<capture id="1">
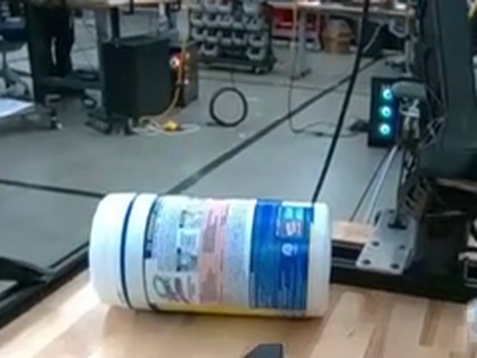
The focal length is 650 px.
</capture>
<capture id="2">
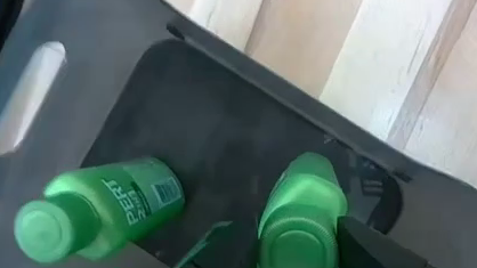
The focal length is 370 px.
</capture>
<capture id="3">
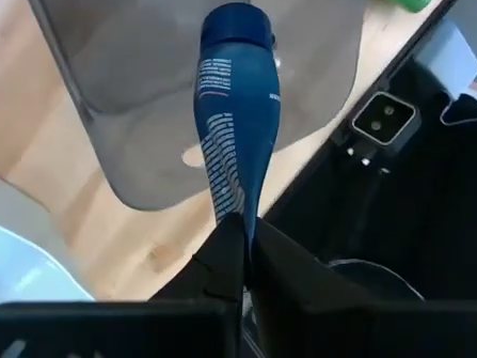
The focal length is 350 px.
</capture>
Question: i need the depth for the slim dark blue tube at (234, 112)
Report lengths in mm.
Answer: Its depth is about 111 millimeters.

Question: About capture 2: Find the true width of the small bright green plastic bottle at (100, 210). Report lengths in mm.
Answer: Around 36 millimeters across.

